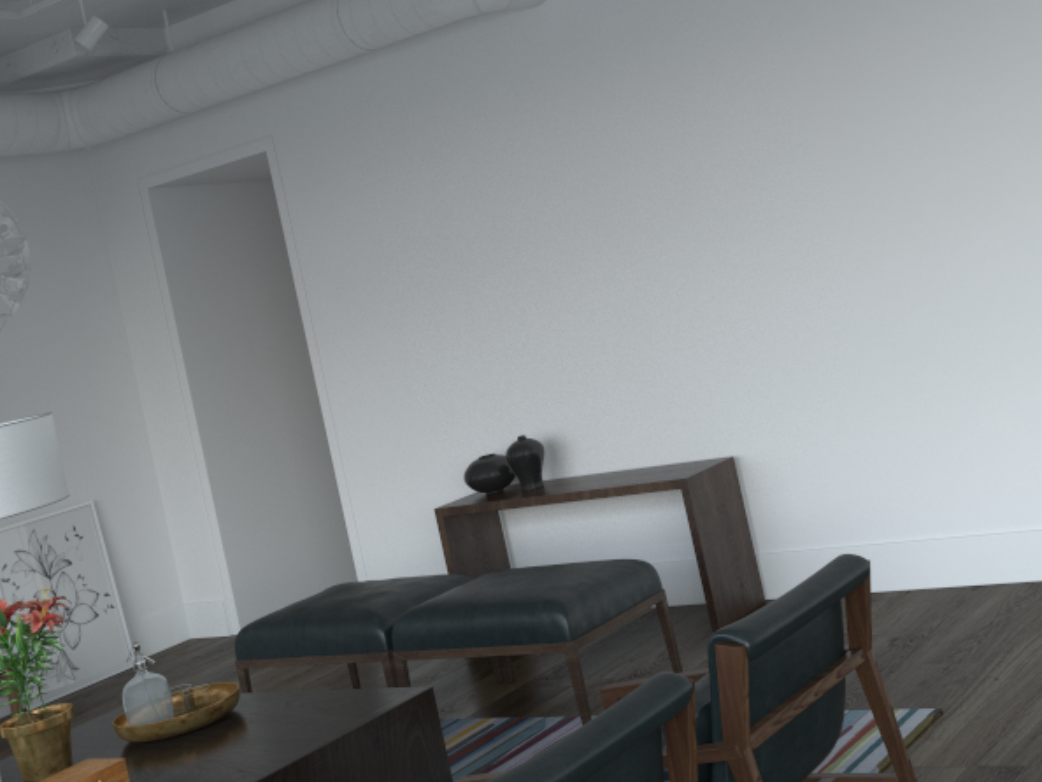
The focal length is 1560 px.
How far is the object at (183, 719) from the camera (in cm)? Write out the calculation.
Edges: (115, 732), (239, 694)
True size ≈ 40.5 cm
Size in pixels = √((239 − 115)² + (732 − 694)²) = 130 px
Depth = focal length × true size / size in pixels = 1560 × 40.5 / 130 = 486.0 cm
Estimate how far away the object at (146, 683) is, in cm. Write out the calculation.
Edges: (133, 645), (143, 725)
True size ≈ 24.8 cm
Size in pixels = √((143 − 133)² + (725 − 645)²) = 81 px
Depth = focal length × true size / size in pixels = 1560 × 24.8 / 81 = 477.6 cm
